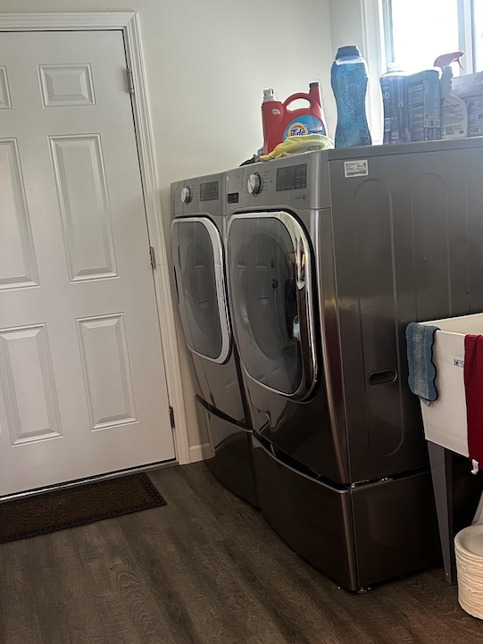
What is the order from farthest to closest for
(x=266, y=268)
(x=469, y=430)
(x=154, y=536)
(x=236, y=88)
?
(x=236, y=88), (x=154, y=536), (x=266, y=268), (x=469, y=430)

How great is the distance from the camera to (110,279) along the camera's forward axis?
310 cm

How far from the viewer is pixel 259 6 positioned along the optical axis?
3.14 m

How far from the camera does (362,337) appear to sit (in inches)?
76.2

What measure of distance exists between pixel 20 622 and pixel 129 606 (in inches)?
13.0

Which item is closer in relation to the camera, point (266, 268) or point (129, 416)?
point (266, 268)

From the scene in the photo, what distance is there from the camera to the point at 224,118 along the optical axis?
3.16 m

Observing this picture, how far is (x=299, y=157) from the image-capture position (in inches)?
75.5

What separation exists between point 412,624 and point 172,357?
167 cm

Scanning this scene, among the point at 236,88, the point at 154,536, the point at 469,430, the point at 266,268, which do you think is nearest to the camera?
the point at 469,430

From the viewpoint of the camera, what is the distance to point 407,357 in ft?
6.49

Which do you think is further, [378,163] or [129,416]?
[129,416]

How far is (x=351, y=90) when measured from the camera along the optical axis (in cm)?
214

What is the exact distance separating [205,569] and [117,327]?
47.6 inches

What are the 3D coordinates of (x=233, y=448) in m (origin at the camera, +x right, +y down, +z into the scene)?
(-0.03, 0.51, 2.83)

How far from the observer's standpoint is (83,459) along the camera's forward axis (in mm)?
3162

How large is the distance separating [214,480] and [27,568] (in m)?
0.92

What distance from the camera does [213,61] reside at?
3108 mm

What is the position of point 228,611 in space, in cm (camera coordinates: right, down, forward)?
(-4, 86, 209)

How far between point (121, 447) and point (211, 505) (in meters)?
0.59

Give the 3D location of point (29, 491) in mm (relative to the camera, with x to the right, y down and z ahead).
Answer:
(-927, 743, 3094)

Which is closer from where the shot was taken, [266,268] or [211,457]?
[266,268]

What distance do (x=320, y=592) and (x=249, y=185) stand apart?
125 cm
